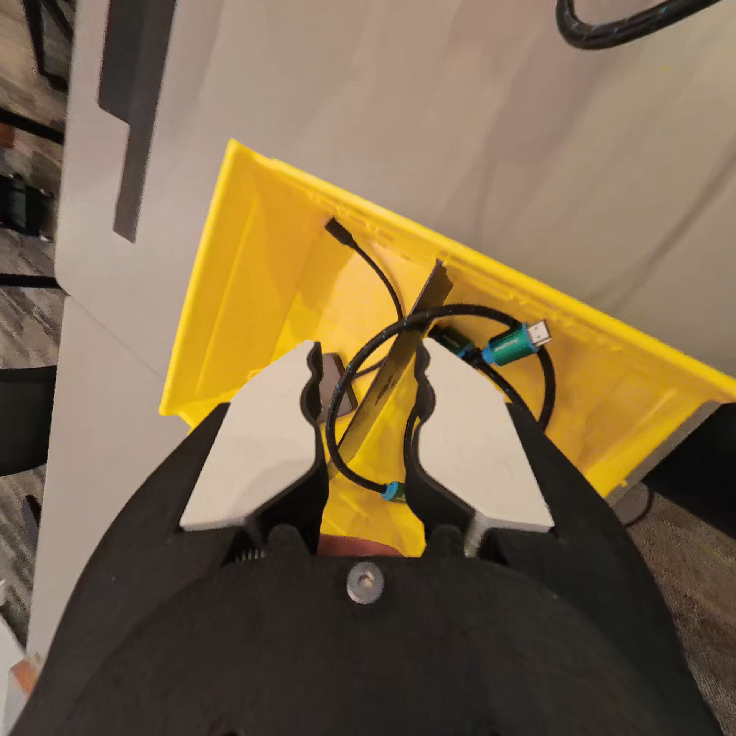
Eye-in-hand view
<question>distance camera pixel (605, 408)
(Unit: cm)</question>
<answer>19.5</answer>
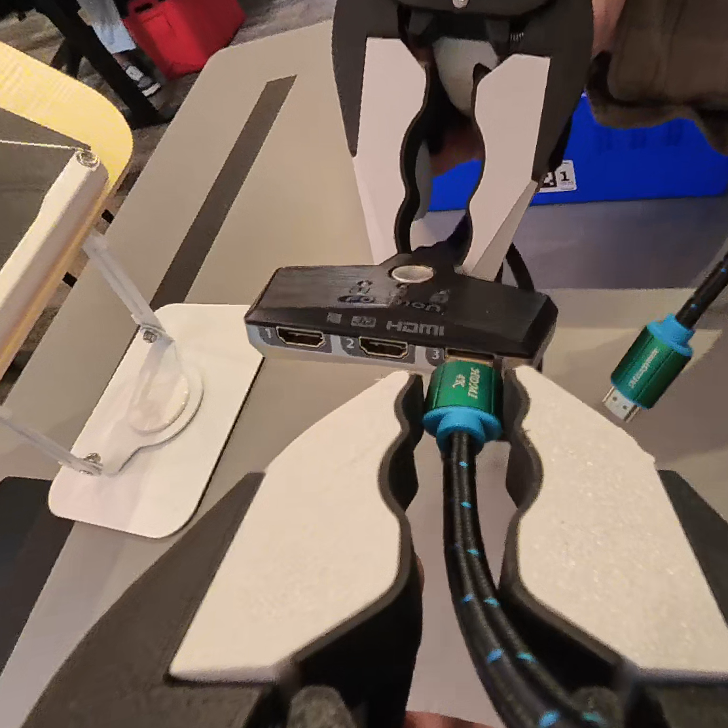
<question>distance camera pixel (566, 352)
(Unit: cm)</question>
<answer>36.9</answer>
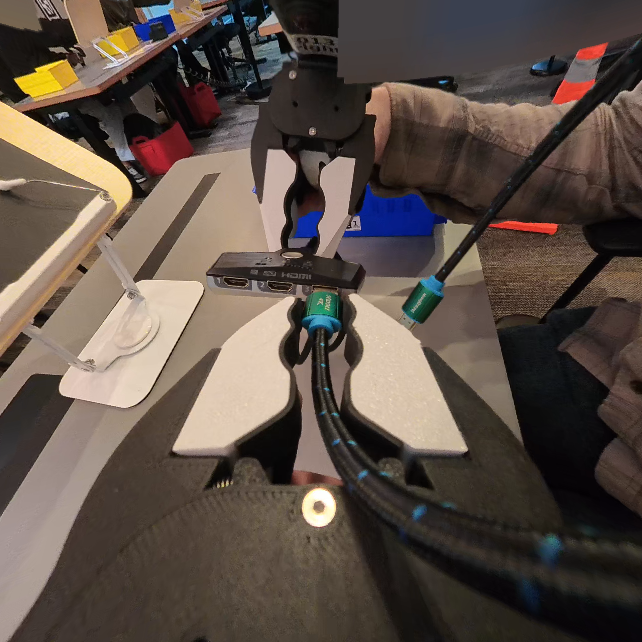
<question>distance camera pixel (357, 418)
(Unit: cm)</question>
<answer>6.9</answer>
